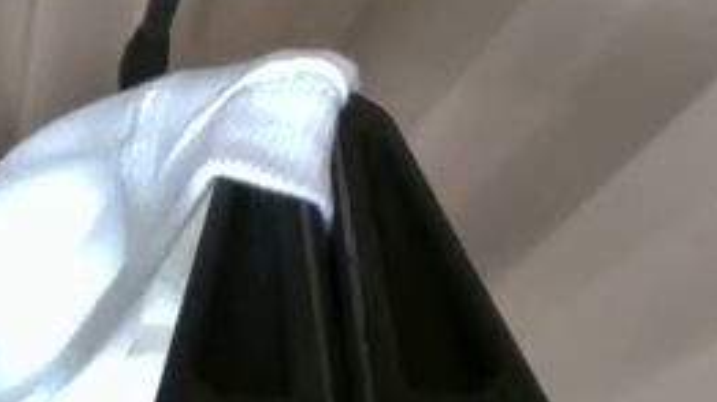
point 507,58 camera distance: 74 cm
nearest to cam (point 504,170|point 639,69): point 639,69
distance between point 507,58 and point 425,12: 8 cm
